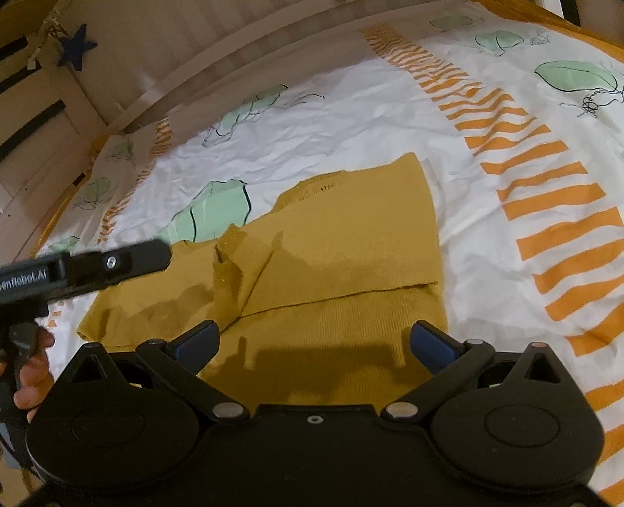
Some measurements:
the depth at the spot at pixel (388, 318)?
17.0 cm
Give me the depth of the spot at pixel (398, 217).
22.1 cm
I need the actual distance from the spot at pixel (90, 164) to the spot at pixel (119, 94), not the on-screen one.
34.8 cm
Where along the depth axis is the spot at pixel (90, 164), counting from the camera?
101.9 cm
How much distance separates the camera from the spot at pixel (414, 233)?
20.4 cm
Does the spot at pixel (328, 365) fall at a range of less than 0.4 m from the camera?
yes
